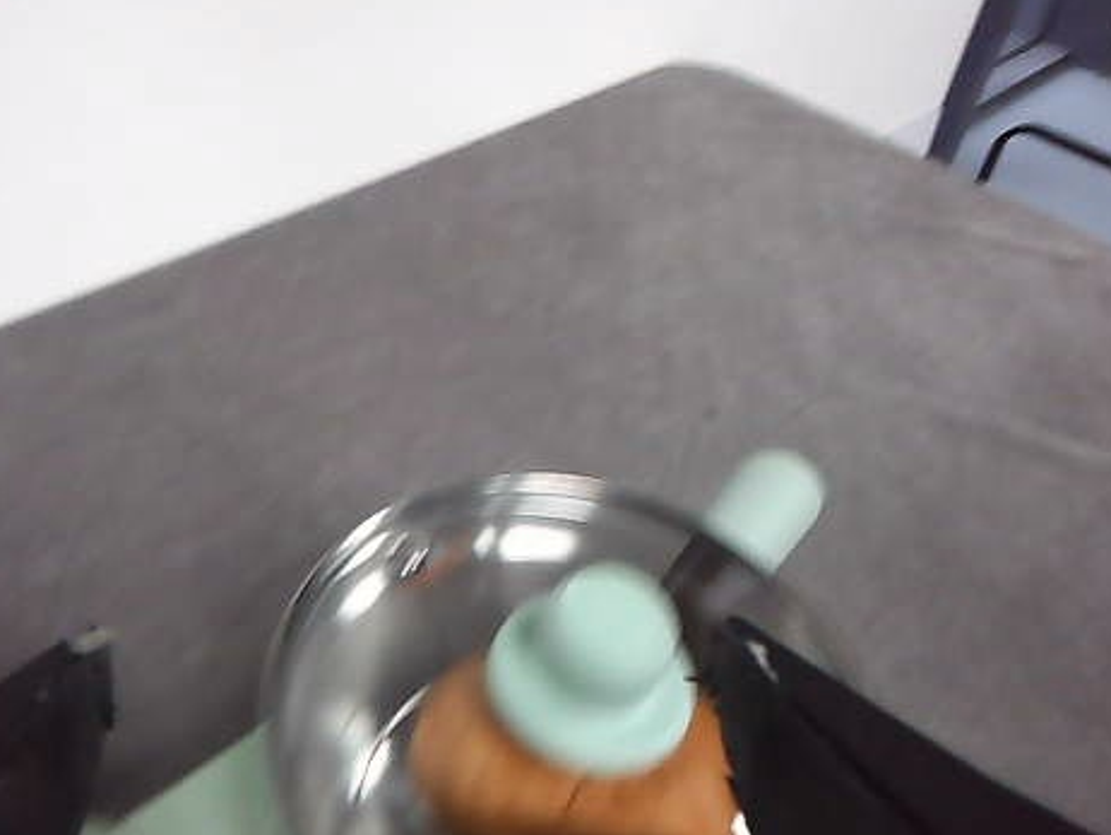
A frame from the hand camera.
**Question:** Does the mint-green knob at (590,672) measure wider than 3.1 cm across?
**Answer:** yep

